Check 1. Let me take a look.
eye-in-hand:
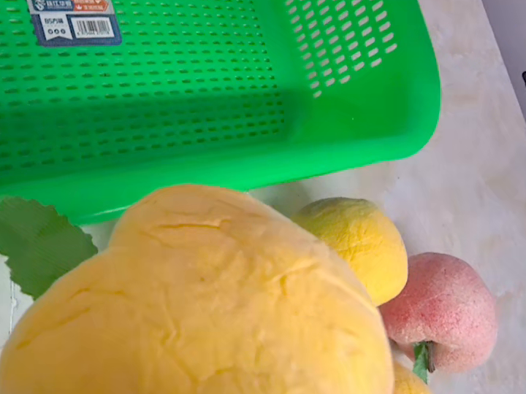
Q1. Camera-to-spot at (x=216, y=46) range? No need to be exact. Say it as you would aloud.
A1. Thirty-five centimetres

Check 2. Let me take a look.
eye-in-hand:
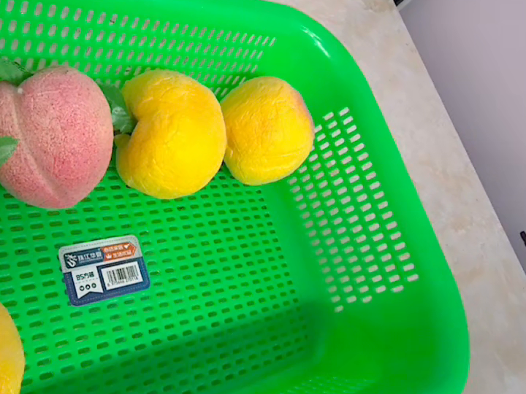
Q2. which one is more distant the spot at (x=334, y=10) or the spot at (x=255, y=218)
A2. The spot at (x=334, y=10)

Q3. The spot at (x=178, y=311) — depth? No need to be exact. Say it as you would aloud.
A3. Thirty-one centimetres

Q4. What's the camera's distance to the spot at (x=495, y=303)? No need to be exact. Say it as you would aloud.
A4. Fifty-eight centimetres

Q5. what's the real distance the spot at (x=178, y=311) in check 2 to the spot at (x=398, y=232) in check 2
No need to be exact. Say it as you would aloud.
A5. Sixteen centimetres

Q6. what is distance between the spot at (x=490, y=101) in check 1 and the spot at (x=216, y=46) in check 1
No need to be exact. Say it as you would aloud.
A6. Thirty-eight centimetres

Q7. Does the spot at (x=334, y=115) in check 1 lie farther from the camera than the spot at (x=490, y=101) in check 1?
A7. No

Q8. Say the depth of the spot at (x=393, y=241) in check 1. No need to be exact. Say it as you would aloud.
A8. Thirty-one centimetres

